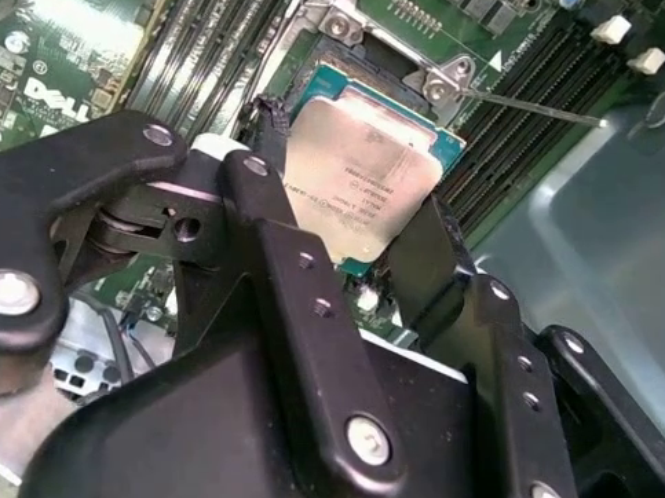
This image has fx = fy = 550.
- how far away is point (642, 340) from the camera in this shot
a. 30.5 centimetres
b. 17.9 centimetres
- b.
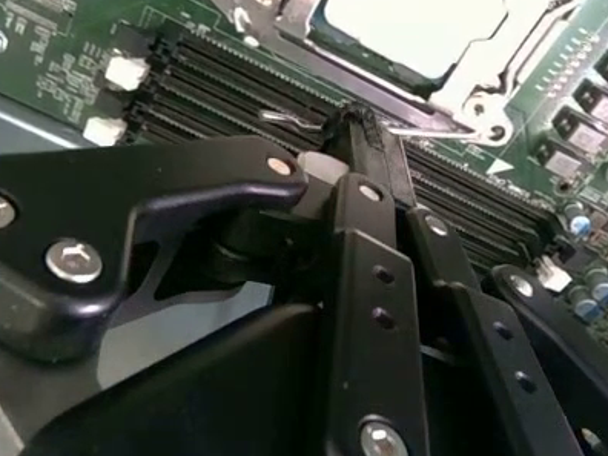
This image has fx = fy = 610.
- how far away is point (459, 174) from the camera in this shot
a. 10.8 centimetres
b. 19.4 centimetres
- b.
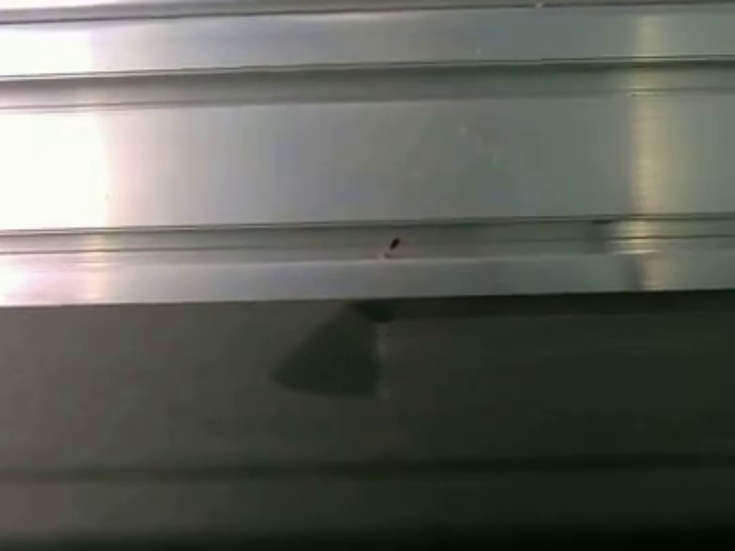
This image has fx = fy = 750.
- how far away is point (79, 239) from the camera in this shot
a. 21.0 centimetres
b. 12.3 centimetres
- a.
